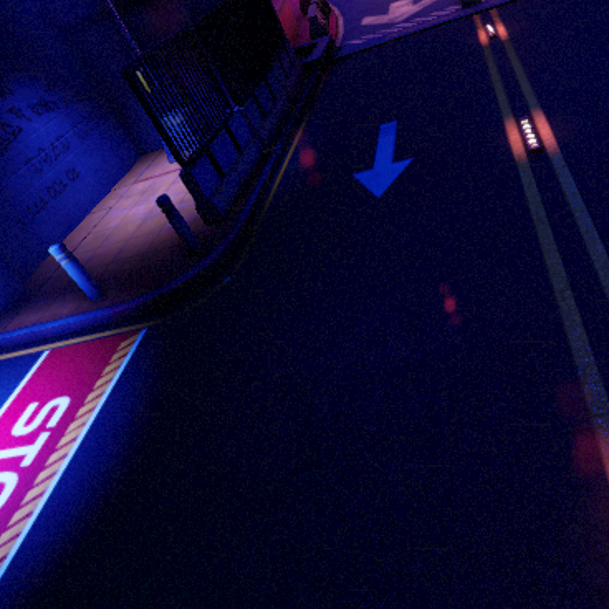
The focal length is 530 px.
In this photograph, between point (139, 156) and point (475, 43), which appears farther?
point (139, 156)

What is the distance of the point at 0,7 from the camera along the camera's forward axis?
1140 centimetres

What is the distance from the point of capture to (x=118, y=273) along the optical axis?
31.5 ft

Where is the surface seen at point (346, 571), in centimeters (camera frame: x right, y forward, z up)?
(37, 431, -200)

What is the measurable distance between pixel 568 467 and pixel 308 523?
7.17ft

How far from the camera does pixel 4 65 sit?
1127 centimetres

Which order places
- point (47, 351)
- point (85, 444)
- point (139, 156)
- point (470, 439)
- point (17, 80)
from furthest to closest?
point (139, 156)
point (17, 80)
point (47, 351)
point (85, 444)
point (470, 439)

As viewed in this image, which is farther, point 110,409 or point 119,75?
point 119,75

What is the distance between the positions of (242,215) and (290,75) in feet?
21.4

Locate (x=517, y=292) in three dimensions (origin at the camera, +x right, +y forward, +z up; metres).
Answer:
(2.35, 5.54, 0.14)

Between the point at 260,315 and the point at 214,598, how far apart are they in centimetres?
340

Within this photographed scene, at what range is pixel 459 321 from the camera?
5.61m

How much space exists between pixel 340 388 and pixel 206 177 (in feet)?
17.2

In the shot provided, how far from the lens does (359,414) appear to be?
5331mm

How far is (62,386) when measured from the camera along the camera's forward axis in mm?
8034

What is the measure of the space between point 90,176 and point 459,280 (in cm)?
992

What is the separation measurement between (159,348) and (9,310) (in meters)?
4.07

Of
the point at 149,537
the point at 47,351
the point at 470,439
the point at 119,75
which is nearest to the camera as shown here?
the point at 470,439

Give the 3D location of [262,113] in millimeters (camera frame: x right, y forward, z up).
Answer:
(-892, 11726, 4316)

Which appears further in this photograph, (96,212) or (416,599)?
(96,212)

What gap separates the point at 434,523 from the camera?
13.9 ft

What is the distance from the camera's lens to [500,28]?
39.7 feet

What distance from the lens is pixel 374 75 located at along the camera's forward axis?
515 inches
